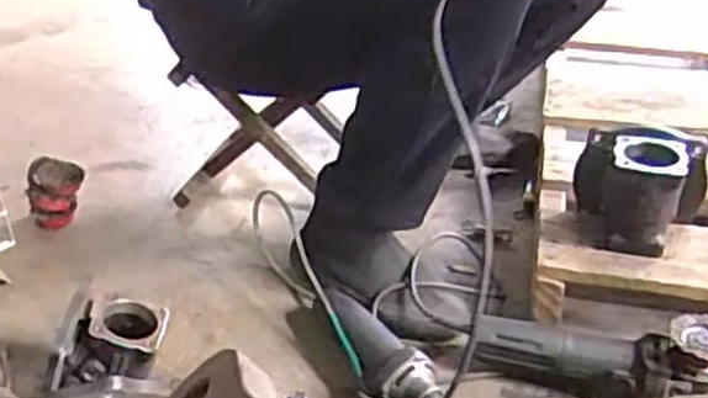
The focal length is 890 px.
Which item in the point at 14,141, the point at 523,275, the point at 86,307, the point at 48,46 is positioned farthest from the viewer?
the point at 48,46

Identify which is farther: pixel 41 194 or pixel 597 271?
pixel 41 194

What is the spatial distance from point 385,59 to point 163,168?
0.579m

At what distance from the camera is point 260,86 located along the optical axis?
1.213 m

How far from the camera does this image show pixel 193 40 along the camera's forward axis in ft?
3.953

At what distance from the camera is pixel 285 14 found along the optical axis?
109.2cm

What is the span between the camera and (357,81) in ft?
3.737

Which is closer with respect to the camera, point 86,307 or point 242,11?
point 86,307

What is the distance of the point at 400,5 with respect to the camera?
103.1 centimetres

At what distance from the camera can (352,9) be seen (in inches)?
41.52

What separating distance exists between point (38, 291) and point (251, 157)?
38.6 centimetres

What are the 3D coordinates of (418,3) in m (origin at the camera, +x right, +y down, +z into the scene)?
(0.073, -0.222, 1.019)

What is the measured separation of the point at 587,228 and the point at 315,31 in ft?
1.414

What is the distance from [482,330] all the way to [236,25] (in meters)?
0.495

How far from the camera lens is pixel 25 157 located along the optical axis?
1625 mm

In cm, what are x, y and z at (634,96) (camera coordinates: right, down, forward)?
(47.1, -17.2, 153.9)

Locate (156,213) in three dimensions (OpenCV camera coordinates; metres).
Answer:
(-0.318, 0.024, 1.413)

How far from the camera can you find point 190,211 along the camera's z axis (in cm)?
140.4

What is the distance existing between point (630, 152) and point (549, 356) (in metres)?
0.267

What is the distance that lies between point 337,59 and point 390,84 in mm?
73

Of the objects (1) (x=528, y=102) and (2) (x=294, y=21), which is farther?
(1) (x=528, y=102)

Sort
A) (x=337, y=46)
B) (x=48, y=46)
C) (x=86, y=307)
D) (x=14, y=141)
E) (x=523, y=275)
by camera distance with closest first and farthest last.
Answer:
(x=86, y=307) < (x=337, y=46) < (x=523, y=275) < (x=14, y=141) < (x=48, y=46)

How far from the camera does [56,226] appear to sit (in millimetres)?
1366
